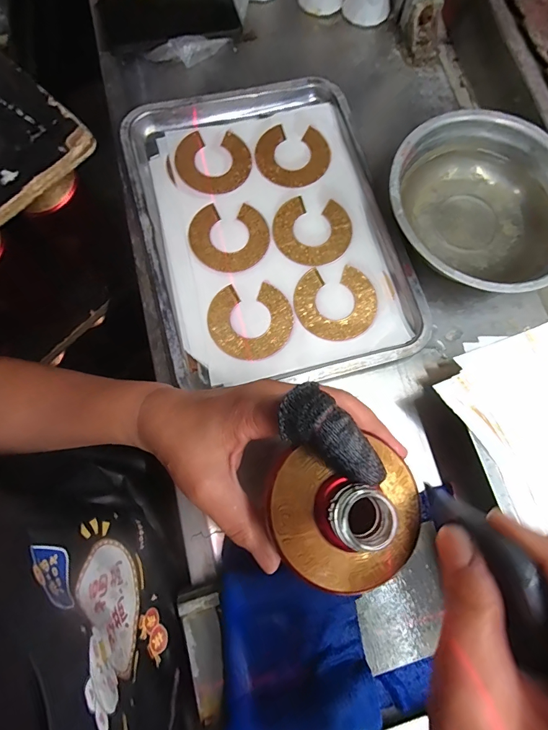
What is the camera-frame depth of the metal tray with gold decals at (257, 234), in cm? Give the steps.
Edge pixels: (271, 84), (320, 382)
True span parallel to the image plane ~ 32.2 cm
Span in the image = sqrt((320 - 271)**2 + (382 - 84)**2) = 302 px
Focal length ~ 380 px
Distance from the camera = focal length * true span / span in the image = 380 * 32.2 / 302 = 40.5 cm
